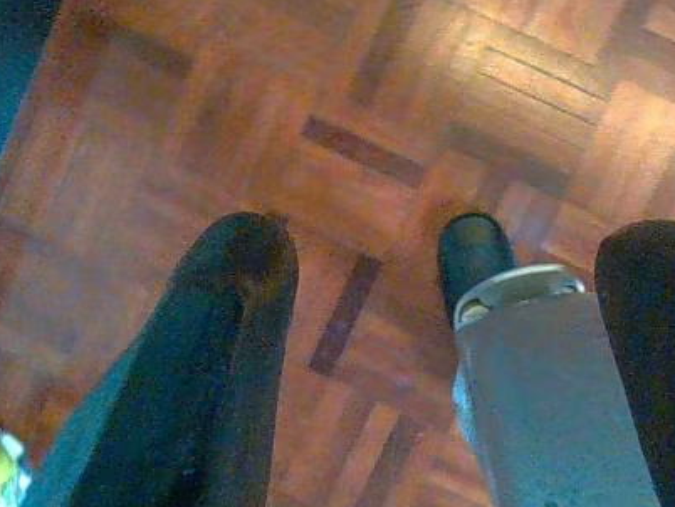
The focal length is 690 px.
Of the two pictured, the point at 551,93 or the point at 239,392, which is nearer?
the point at 239,392

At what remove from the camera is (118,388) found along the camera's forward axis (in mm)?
66

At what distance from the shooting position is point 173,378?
0.211 ft

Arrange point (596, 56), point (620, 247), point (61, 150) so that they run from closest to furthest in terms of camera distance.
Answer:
point (620, 247)
point (596, 56)
point (61, 150)

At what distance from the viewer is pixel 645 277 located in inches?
3.28

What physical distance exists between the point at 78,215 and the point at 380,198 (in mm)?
298

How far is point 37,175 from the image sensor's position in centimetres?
69.9

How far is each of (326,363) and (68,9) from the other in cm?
42.3

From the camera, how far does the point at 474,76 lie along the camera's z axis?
2.018ft

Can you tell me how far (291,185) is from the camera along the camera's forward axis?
0.658 m

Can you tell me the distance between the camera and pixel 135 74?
66.9 cm

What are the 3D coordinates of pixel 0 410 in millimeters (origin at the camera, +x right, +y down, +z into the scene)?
(-339, 158, 741)

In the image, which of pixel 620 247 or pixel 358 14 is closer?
pixel 620 247

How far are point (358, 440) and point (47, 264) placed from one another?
0.352 metres

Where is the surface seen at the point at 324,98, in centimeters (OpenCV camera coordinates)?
(-1.1, -14.5, 64.0)

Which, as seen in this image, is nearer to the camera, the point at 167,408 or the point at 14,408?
the point at 167,408

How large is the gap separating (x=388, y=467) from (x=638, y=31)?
1.558 ft

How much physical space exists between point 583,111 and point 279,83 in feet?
0.929

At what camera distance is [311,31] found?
0.634 m

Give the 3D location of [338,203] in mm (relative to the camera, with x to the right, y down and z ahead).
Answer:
(2, -47, 653)

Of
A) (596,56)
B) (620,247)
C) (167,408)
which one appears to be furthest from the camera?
(596,56)

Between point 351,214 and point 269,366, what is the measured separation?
1.882 feet

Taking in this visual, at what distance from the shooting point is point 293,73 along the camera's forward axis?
64.2 centimetres
